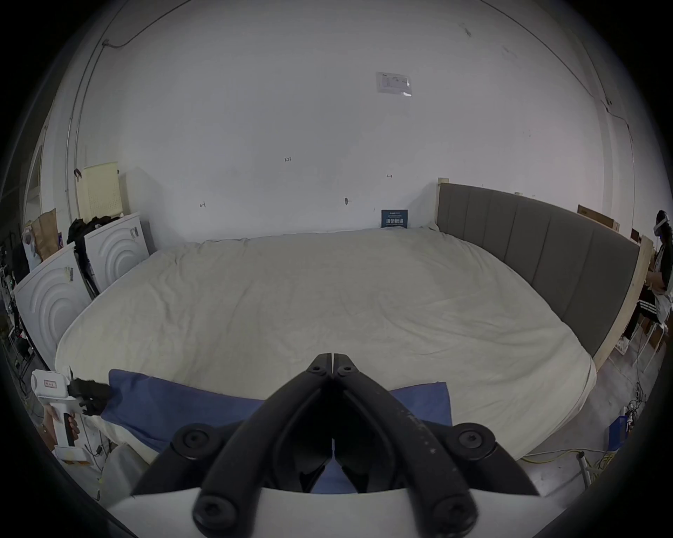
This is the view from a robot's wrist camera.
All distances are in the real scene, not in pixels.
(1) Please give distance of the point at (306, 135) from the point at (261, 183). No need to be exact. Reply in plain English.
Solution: The point at (261, 183) lies at a distance from the point at (306, 135) of about 0.40 metres.
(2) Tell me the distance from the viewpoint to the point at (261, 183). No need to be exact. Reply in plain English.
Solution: Looking through the camera, the point at (261, 183) is about 1.10 metres away.
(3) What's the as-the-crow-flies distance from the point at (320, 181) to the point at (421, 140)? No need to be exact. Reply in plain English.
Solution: The segment joining the point at (320, 181) and the point at (421, 140) has a length of 0.70 metres.
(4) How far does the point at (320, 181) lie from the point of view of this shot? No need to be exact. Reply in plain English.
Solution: Relative to the camera, the point at (320, 181) sits at a depth of 1.11 metres.
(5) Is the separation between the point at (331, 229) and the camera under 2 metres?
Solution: Yes.
